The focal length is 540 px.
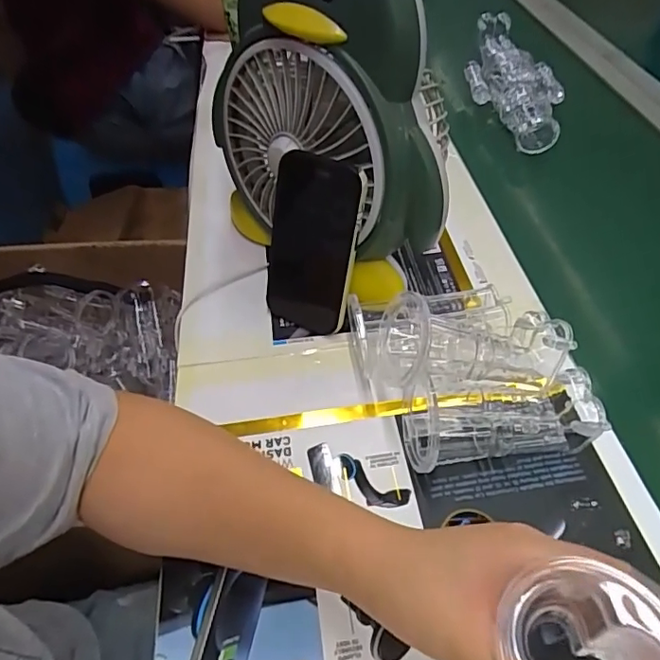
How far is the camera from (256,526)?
312 millimetres

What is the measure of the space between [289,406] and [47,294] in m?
0.490

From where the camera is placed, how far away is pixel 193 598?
0.346 metres

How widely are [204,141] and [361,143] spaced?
0.409 m

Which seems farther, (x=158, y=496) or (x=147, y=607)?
(x=147, y=607)

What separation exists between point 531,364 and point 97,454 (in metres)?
0.306

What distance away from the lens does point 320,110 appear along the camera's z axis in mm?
405

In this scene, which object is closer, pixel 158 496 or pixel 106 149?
pixel 158 496

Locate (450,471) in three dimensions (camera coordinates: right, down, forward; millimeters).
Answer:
(89, 103, 399)

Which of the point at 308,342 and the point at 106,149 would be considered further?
the point at 106,149

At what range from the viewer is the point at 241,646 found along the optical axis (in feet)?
1.079

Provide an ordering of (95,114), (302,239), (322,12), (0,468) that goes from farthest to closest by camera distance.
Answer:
(95,114), (302,239), (322,12), (0,468)

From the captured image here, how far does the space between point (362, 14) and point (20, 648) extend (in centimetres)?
47.3

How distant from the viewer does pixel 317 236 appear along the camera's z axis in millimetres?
517

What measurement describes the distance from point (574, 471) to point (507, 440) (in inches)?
2.02

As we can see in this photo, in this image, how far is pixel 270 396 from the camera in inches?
17.69

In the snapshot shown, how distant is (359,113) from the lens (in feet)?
1.253

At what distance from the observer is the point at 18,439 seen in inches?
11.54

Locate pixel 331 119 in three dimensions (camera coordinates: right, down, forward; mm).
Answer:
(2, -161, 401)

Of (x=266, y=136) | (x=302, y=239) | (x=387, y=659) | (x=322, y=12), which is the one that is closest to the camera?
(x=387, y=659)

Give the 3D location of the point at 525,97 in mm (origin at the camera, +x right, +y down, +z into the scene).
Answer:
(260, -310, 686)

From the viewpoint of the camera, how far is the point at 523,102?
2.240 ft

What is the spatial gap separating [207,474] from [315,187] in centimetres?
24.9
